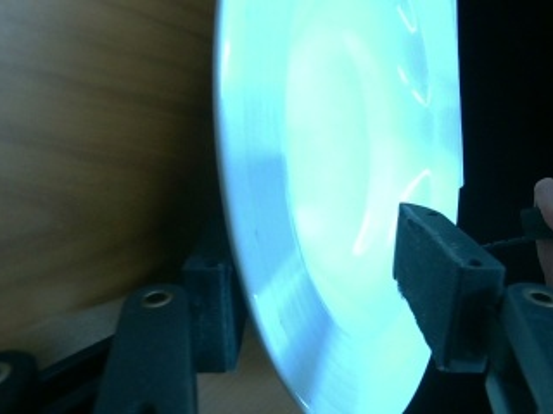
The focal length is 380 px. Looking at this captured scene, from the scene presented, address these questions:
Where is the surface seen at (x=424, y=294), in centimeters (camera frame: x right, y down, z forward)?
(3.4, 2.0, 8.5)

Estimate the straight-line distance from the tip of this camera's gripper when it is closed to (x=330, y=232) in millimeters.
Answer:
48

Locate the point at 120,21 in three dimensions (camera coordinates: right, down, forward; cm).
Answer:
(-3.5, -4.2, 8.6)

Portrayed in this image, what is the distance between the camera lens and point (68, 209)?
79 mm

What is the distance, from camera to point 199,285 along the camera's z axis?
0.233 feet

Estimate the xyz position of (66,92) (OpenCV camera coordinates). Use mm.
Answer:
(-42, -23, 78)

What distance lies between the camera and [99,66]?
8.3 cm

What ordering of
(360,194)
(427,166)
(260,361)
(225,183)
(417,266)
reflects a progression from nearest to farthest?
(225,183) < (417,266) < (260,361) < (360,194) < (427,166)

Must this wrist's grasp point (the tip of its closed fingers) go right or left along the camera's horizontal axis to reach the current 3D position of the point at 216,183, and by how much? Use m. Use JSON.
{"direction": "left", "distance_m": 0.033}

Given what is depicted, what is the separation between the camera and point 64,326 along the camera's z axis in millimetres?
80

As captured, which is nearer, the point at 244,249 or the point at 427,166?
the point at 244,249

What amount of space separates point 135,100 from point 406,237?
0.075 m

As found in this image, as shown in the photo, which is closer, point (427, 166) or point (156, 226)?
point (156, 226)

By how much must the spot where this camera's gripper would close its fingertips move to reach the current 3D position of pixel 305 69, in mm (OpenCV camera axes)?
(-5, -53, 10)

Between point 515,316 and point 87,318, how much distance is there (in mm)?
85

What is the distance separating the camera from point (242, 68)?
2.51 inches

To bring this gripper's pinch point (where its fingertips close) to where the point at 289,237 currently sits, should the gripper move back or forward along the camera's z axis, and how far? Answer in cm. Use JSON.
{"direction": "back", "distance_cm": 2.8}

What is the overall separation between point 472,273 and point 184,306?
5.3 centimetres

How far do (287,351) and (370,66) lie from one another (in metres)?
0.142

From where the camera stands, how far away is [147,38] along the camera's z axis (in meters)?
0.092

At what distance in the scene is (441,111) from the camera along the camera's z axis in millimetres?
222

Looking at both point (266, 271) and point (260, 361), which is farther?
point (260, 361)

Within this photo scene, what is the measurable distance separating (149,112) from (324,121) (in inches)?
2.79

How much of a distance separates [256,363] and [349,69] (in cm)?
12.5

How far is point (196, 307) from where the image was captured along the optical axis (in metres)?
0.072

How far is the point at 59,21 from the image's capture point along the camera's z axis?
0.076 metres

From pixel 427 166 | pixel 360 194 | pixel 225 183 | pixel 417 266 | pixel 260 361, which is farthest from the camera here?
pixel 427 166
